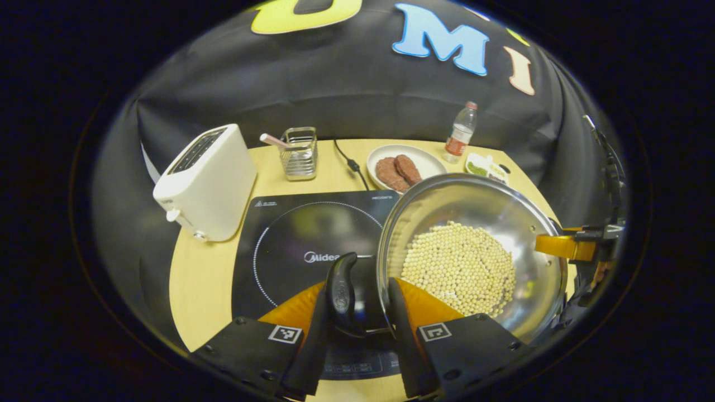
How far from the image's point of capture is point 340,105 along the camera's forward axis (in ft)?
1.43

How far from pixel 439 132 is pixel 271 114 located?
0.56m

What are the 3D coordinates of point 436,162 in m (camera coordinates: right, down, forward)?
(0.219, -0.126, 0.451)

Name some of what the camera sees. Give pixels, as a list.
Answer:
- black glass induction cooktop [296, 246]

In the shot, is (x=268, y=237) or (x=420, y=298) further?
(x=268, y=237)

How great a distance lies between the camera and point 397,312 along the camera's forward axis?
0.09 m

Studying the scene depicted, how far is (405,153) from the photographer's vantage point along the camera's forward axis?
0.48 meters

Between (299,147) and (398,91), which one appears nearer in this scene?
(299,147)

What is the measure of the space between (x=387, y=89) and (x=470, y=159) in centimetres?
36.7

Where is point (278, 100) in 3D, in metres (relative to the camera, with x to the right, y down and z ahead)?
(-0.217, -0.319, 0.379)

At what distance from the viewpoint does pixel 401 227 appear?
19.0cm

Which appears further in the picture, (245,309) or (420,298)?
(245,309)

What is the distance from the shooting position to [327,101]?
1.378 ft

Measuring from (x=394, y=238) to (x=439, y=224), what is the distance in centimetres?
9.2

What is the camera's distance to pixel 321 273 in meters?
0.22

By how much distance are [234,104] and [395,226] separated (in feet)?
1.80

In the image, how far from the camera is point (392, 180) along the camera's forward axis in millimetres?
403

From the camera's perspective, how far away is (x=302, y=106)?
16.33 inches
